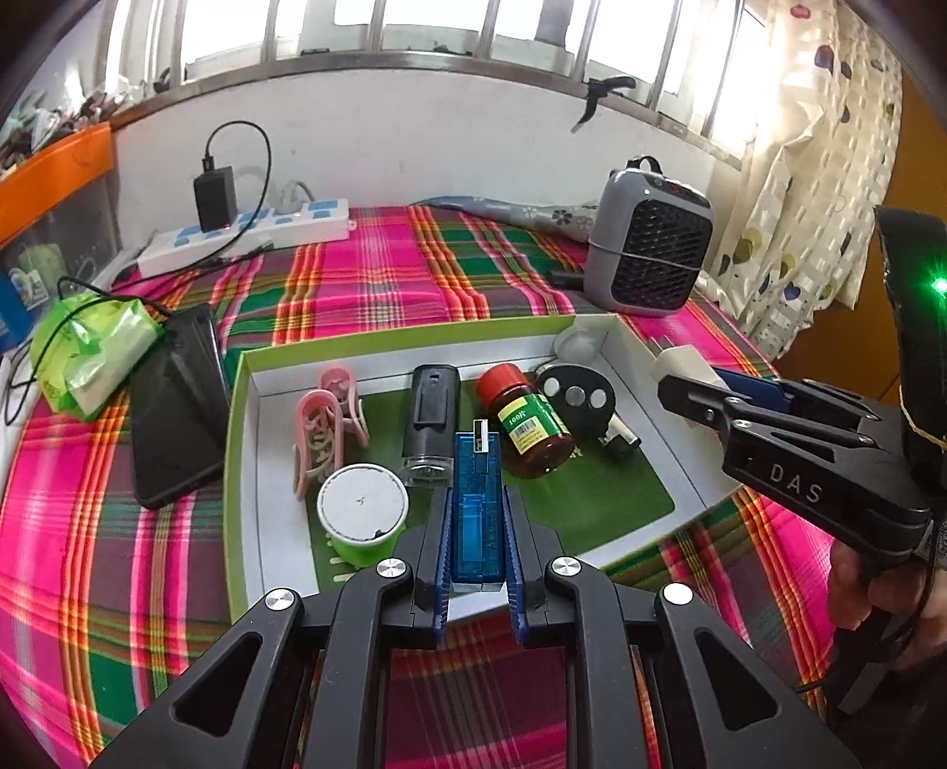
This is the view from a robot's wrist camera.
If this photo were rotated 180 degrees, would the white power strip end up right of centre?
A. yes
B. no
A
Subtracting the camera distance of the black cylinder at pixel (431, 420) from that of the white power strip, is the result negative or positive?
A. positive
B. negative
A
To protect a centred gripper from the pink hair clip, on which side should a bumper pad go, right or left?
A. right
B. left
B
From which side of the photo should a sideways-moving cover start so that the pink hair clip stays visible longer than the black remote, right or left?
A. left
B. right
B
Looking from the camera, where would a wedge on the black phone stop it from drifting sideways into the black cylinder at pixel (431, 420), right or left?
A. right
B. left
A
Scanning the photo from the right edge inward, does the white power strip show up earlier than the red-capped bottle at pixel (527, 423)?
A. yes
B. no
B
